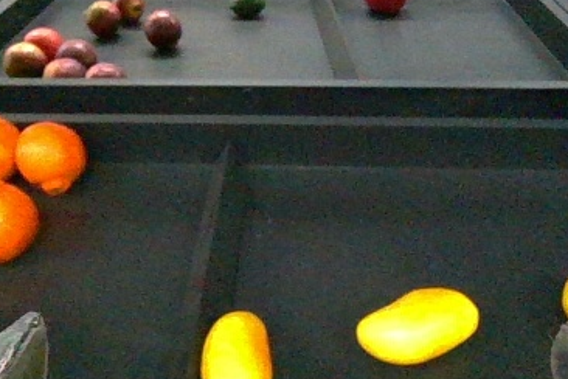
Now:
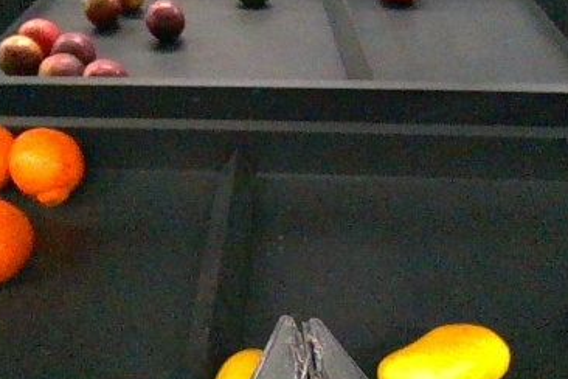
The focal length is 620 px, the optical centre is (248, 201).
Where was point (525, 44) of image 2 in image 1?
[504, 49]
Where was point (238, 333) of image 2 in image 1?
[228, 299]
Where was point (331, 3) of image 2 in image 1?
[321, 14]
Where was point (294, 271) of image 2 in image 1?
[281, 249]
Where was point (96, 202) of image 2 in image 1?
[97, 191]
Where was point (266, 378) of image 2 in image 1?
on the gripper
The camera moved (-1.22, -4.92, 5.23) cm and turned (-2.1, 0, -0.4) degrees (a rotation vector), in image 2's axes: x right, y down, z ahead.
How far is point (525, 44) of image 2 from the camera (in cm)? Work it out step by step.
In image 1: (504, 49)
Lens distortion: small
Without the rotation = (504, 49) rotated by (2.1, 0, 0.4) degrees = (508, 26)
Parallax in y = 26 - 44 = -18 px
Pixels from centre = 26 - 201 = -175 px
Depth = (focal length * move down - pixels from centre * move ahead) / parallax = (620 * (-4.92) - (-175) * 5.23) / (-18) = (-3050.4 - (-915.25)) / (-18) = -2135.15 / (-18) = 118.6 cm
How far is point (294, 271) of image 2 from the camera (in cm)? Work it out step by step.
In image 1: (281, 249)
Lens distortion: small
Without the rotation = (281, 249) rotated by (2.1, 0, 0.4) degrees = (281, 226)
Parallax in y = 226 - 271 = -45 px
Pixels from centre = 226 - 201 = 25 px
Depth = (focal length * move down - pixels from centre * move ahead) / parallax = (620 * (-4.92) - 25 * 5.23) / (-45) = (-3050.4 - 130.75) / (-45) = -3181.15 / (-45) = 70.7 cm
